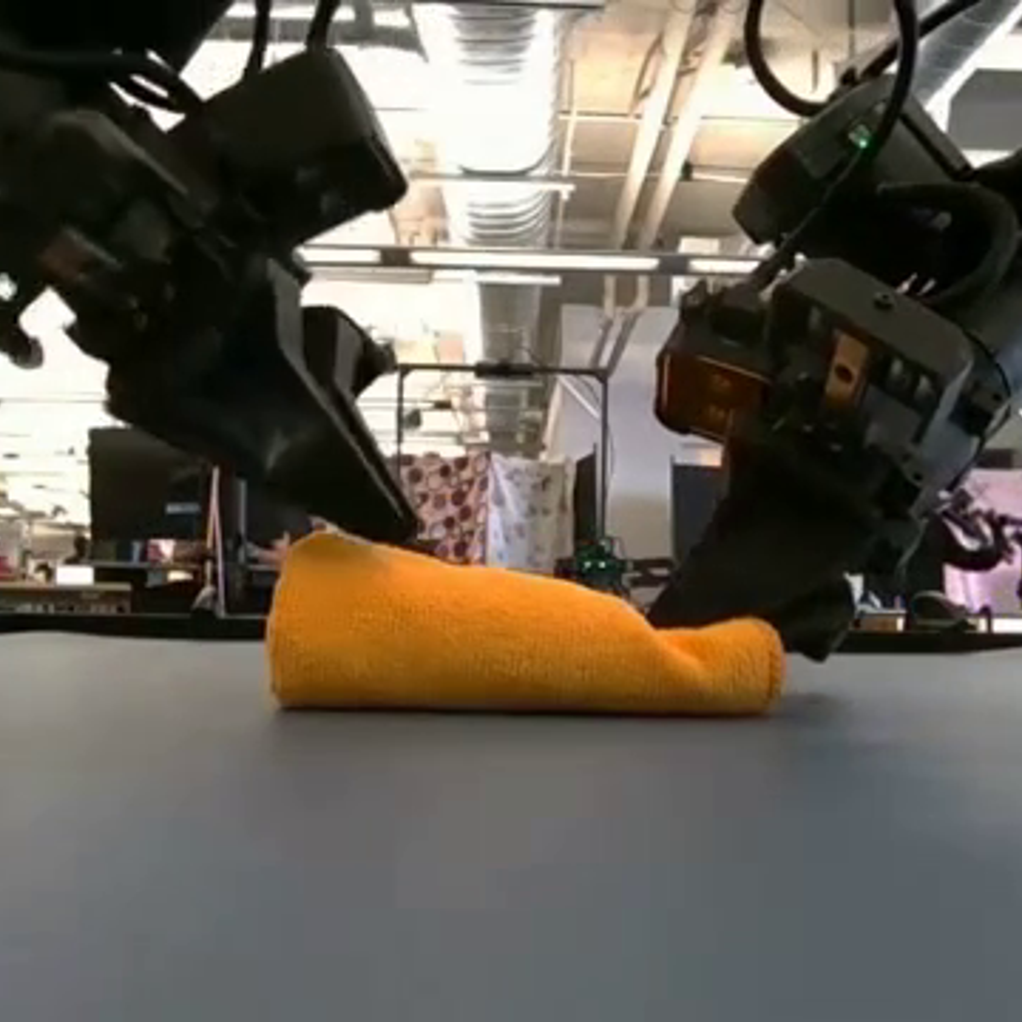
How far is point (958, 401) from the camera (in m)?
0.24
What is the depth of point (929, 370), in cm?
23.4
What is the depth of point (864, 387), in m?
0.27
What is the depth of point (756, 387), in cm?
33.5
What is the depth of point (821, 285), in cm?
24.9
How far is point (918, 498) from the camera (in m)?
0.30
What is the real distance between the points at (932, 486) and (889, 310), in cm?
9.4
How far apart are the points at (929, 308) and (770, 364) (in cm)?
8.6
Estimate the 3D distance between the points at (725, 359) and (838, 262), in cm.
7.8
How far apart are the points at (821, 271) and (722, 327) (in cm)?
7.7
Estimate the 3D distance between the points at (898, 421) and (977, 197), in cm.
10.1
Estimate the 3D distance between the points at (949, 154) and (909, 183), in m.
0.04
